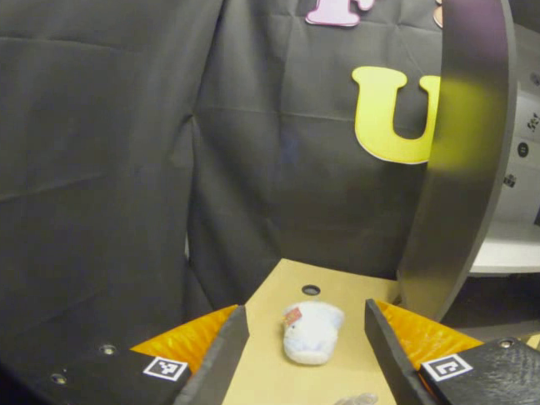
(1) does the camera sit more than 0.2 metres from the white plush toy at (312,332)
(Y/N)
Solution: Y.
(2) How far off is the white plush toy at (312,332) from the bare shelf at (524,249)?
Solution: 45.5 centimetres.
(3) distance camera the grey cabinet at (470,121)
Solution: 32.1 centimetres.
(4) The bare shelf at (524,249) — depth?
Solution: 32.0 centimetres.
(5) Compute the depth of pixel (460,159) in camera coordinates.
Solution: 35.9 centimetres.
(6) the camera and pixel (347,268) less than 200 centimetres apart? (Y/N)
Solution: Y.
